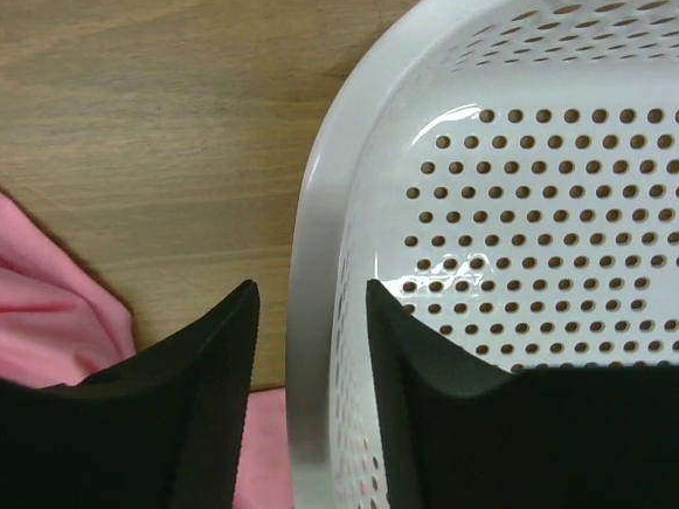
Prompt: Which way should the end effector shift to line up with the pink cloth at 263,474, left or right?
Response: Left

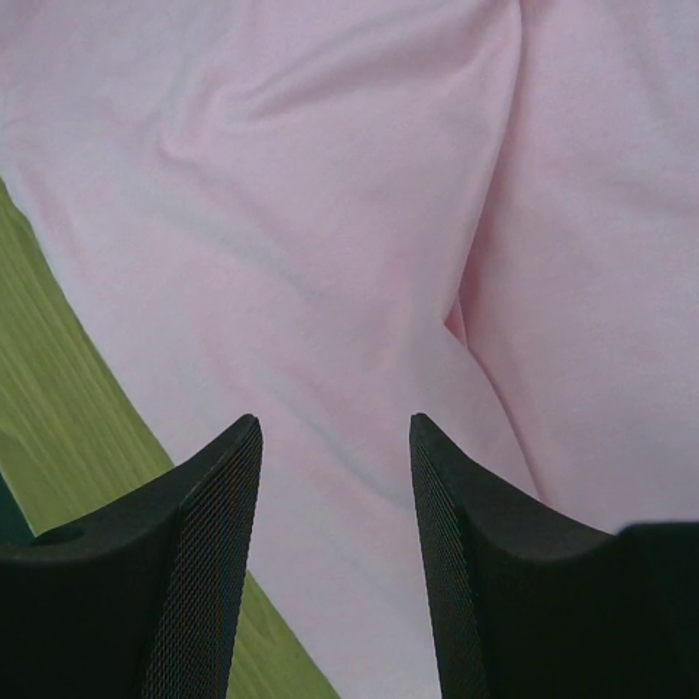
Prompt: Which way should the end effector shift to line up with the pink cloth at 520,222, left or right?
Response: Right

